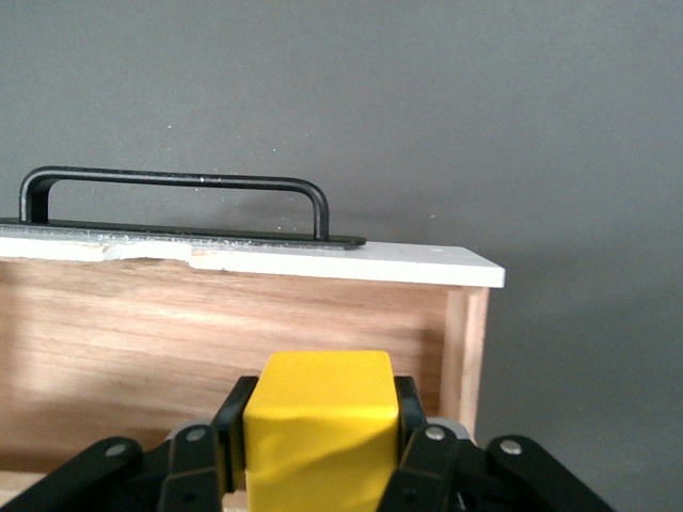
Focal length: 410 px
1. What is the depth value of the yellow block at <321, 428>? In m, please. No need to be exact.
0.12 metres
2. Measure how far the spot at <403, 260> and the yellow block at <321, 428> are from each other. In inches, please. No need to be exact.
3 inches
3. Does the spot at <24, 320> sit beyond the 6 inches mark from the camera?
yes
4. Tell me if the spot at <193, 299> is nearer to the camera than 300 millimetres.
yes
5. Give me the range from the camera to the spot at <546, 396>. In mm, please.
386 millimetres
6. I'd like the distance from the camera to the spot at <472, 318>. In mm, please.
204 millimetres
